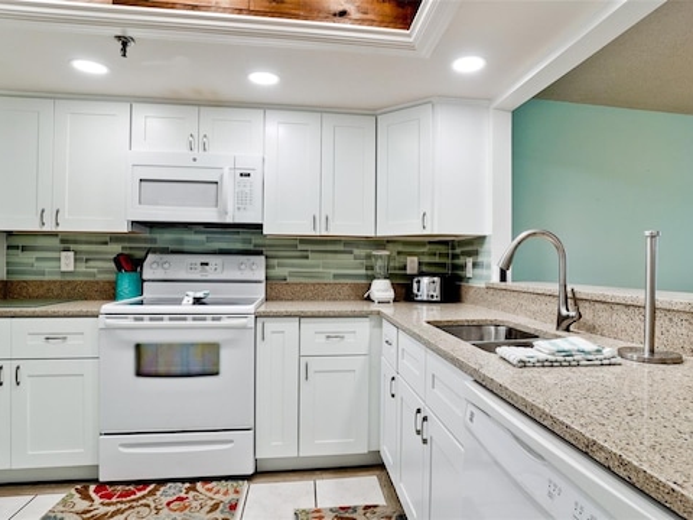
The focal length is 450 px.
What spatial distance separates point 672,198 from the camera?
10.1 feet

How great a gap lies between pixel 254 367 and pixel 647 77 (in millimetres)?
2744

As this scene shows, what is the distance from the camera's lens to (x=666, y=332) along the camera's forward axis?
125cm

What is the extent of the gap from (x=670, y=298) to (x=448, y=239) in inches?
66.1

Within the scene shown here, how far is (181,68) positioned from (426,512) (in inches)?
86.5

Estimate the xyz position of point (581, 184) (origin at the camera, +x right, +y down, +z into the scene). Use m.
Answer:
(1.59, -0.51, 2.94)

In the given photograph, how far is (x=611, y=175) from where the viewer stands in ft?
9.78

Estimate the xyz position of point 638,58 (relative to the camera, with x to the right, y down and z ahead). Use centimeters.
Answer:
(154, -106, 226)

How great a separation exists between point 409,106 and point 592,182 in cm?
140

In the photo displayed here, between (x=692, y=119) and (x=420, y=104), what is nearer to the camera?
(x=420, y=104)

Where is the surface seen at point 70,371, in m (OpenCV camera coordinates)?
(-1.36, 0.55, 2.36)

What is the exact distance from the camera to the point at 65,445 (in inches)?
93.2

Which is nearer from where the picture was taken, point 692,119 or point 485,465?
point 485,465

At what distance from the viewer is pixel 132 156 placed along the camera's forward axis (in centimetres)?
259

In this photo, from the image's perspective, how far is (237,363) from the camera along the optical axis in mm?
2350

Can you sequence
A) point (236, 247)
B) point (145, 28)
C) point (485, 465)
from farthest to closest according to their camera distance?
point (236, 247)
point (145, 28)
point (485, 465)

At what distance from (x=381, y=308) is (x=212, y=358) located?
0.92 metres

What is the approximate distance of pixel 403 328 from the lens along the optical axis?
6.17 feet

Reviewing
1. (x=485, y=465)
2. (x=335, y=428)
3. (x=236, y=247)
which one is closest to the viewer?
(x=485, y=465)

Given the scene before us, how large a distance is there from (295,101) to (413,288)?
1.33 m

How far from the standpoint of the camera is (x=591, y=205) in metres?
2.94

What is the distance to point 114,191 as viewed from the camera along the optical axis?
2.70 metres

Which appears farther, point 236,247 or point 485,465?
point 236,247
